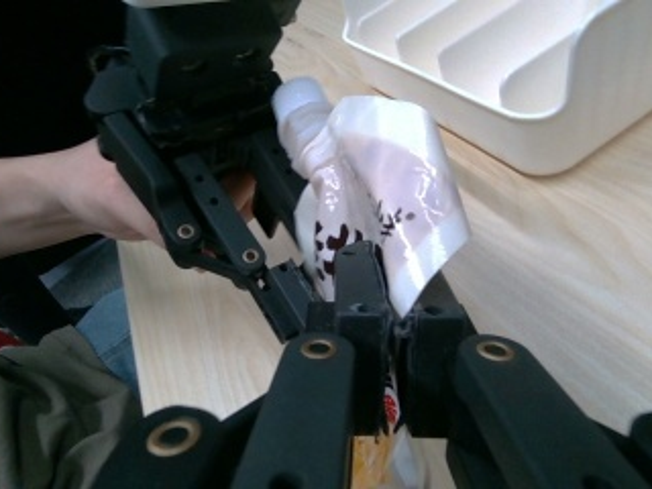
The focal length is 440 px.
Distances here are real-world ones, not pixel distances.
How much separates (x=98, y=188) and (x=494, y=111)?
208 millimetres

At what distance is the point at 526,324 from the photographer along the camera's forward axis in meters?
0.204

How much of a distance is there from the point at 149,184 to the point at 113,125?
0.95 inches

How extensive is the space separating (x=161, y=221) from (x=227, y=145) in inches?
1.67

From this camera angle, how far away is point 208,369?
26.0cm

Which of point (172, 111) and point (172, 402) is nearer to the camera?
point (172, 111)

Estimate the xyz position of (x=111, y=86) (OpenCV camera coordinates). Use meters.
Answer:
(-0.076, -0.056, 0.158)

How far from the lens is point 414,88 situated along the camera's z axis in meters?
0.303

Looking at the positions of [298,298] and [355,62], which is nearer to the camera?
[298,298]

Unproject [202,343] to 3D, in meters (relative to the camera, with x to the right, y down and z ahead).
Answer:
(-0.076, 0.061, 0.277)

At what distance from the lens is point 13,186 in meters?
0.263

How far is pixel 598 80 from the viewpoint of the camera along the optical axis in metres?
0.205

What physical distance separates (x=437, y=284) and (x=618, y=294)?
15.5 centimetres

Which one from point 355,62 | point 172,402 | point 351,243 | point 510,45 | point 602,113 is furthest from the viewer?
point 355,62

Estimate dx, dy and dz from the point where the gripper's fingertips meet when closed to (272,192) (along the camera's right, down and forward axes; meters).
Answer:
(-0.034, -0.028, 0.072)

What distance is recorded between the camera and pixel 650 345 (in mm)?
178

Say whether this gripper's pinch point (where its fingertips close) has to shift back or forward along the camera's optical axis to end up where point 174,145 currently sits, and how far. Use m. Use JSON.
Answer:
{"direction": "forward", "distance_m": 0.050}

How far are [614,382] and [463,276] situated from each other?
83mm

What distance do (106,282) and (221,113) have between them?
1.484 metres

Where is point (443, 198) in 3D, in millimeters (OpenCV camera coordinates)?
(24, -9, 90)

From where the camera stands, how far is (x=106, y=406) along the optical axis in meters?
0.403

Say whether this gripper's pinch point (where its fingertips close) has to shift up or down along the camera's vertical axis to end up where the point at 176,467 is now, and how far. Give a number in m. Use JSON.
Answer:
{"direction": "down", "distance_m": 0.018}

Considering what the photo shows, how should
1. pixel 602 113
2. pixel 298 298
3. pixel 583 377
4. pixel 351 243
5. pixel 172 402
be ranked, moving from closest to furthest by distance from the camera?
pixel 351 243 < pixel 298 298 < pixel 583 377 < pixel 602 113 < pixel 172 402

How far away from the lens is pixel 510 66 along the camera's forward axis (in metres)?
0.286

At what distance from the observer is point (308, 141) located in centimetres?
16.0

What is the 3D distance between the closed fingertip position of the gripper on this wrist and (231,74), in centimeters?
10.1

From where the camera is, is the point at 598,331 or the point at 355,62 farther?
the point at 355,62
